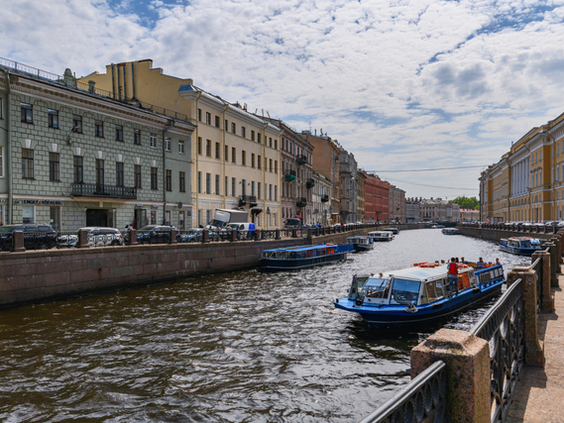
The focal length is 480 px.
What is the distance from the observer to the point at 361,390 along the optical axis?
9.51 m

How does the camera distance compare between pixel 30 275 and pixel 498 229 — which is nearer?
pixel 30 275

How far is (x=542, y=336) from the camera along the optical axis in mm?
7208

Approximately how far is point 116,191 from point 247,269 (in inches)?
380

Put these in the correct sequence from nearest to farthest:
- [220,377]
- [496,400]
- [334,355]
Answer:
[496,400], [220,377], [334,355]

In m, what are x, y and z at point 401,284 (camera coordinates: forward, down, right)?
(14.78, 2.27, 3.71)

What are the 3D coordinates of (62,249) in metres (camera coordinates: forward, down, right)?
(18.47, 1.46, -8.51)

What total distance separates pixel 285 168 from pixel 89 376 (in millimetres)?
48654

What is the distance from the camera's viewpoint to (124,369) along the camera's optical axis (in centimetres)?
1039

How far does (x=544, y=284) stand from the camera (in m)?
8.71

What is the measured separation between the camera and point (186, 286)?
2218 centimetres

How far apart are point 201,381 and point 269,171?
42775 millimetres

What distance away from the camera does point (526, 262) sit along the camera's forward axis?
33936mm

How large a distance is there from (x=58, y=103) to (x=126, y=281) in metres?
12.0

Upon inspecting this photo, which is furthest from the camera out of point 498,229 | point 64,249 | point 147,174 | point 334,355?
point 498,229

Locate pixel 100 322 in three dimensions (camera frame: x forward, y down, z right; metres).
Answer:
(14.58, 3.40, -5.56)

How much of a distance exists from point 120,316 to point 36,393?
645 centimetres

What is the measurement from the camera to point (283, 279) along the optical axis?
81.9 feet

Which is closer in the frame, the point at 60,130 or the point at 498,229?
the point at 60,130

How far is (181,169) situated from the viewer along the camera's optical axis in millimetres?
36460

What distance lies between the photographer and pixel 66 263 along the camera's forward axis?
1819 cm

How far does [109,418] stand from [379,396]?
494 centimetres

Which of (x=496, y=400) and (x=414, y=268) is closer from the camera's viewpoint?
(x=496, y=400)
